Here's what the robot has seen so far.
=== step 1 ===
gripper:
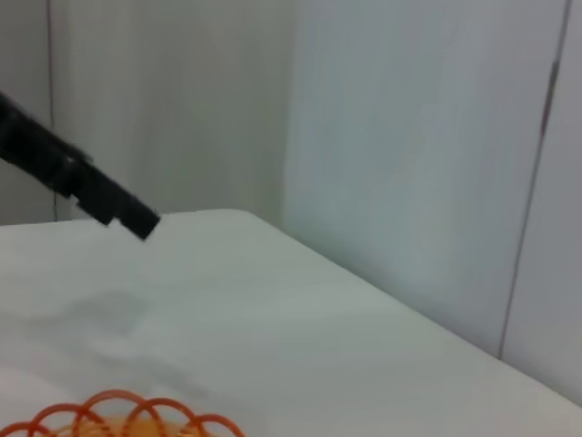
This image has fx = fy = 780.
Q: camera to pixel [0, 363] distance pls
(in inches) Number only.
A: 21.5
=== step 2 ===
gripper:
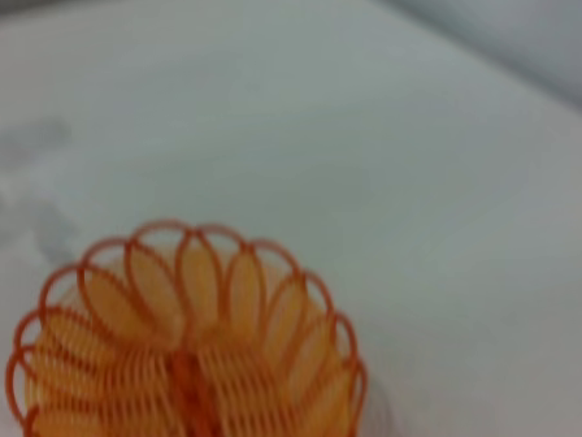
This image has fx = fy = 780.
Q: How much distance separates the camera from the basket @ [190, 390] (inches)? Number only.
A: 13.7
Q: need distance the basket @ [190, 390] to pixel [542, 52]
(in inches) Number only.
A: 16.2
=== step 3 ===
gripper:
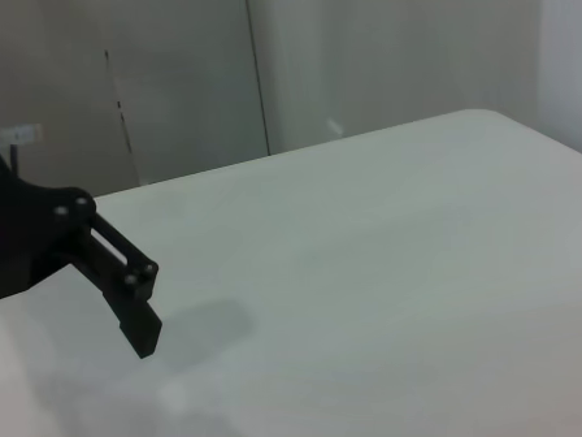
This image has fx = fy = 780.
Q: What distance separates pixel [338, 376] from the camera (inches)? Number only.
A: 17.2
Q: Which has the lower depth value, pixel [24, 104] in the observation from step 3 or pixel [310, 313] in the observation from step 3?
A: pixel [310, 313] in the observation from step 3
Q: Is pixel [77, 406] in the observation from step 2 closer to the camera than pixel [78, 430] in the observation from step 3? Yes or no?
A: Yes.
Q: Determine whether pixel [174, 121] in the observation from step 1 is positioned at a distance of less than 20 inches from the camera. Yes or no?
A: No.
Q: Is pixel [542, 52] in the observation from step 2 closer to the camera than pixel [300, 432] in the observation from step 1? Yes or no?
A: No.
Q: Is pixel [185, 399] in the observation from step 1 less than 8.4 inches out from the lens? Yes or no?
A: No.
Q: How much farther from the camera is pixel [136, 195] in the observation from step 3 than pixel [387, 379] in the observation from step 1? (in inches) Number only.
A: 3.7
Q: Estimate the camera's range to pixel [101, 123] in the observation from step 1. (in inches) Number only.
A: 66.2
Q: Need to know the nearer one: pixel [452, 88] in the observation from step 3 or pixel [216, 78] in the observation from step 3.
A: pixel [452, 88] in the observation from step 3
